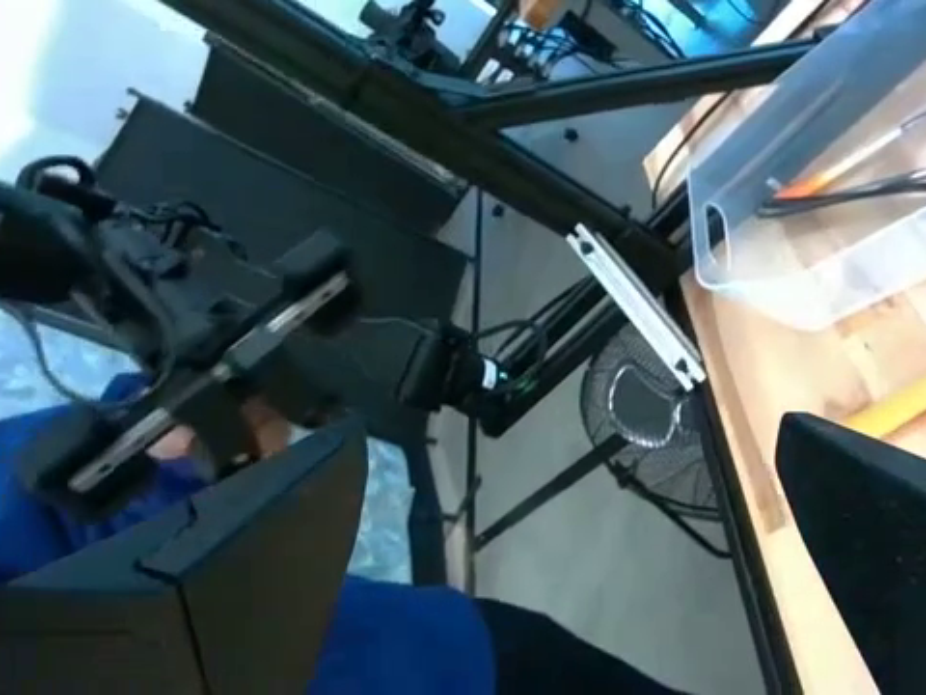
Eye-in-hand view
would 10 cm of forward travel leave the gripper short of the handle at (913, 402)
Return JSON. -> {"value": true}
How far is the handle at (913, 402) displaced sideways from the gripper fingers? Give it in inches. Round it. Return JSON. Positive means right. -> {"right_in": 7}
